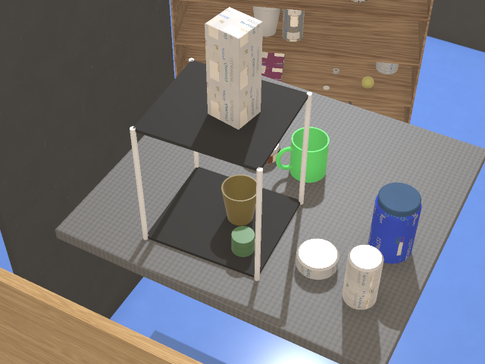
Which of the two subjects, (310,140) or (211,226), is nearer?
(211,226)

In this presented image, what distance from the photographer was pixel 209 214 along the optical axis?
1.735 metres

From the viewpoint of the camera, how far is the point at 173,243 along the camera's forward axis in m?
1.677

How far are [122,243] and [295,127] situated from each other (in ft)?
1.729

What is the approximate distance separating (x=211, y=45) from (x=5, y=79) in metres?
0.476

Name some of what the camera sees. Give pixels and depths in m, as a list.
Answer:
- cylinder [242,241]: 1.625 m
- can [362,277]: 1.494 m

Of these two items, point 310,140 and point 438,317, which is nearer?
point 310,140

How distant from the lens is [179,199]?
69.56 inches

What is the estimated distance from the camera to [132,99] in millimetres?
2107

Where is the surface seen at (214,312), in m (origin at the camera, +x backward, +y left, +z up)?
(-2.449, 0.083, -0.392)

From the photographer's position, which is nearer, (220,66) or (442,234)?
(220,66)

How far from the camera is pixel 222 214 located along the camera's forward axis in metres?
1.734

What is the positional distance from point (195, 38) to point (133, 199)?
3.192 ft

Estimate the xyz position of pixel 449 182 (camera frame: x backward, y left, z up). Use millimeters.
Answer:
(-1816, -461, -1)

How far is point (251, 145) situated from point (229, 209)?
0.854 ft

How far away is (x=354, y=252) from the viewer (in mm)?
1509

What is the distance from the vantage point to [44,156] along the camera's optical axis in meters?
1.835

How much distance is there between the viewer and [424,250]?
5.493 ft
